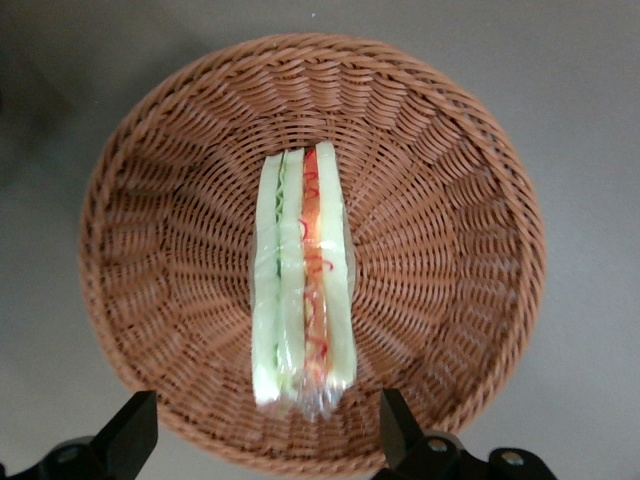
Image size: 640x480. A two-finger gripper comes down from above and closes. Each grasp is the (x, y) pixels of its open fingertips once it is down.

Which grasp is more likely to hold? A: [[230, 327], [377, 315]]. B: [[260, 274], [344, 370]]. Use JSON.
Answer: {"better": "A", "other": "slips"}

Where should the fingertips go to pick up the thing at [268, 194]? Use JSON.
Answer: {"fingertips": [[229, 318], [377, 310]]}

